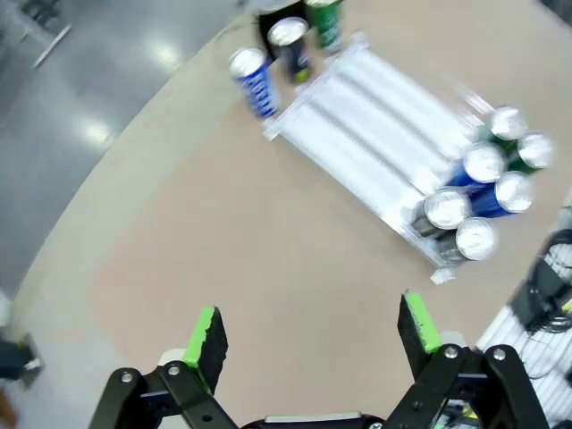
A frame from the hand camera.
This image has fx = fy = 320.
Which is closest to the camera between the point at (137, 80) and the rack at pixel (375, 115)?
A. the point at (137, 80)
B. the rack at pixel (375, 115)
B. the rack at pixel (375, 115)
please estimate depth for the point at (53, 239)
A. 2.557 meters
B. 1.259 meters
B. 1.259 meters
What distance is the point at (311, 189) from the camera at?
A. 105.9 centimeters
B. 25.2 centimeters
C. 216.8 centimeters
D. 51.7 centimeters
D. 51.7 centimeters
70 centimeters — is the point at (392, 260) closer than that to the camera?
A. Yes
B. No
A. Yes
